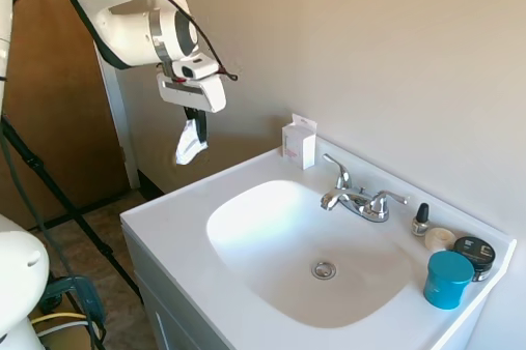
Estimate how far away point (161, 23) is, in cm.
74.0
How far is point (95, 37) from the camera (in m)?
0.699
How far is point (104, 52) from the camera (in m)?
0.738
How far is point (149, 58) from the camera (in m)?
0.767
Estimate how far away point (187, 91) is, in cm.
91.3
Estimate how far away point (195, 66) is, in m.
0.852
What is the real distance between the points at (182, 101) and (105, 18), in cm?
28.9
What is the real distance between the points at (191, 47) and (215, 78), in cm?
10.6
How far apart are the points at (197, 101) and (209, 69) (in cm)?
8.5
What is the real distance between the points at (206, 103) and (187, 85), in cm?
6.7
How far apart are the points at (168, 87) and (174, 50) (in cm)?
20.8
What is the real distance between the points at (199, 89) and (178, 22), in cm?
16.6
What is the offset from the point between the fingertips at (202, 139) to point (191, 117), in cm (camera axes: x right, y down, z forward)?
-1.8, -4.8, -3.7
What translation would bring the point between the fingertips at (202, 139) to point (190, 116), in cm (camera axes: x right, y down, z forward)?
-2.0, -5.1, -3.7
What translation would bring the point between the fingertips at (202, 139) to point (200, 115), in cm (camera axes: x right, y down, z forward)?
0.8, -5.1, -4.9
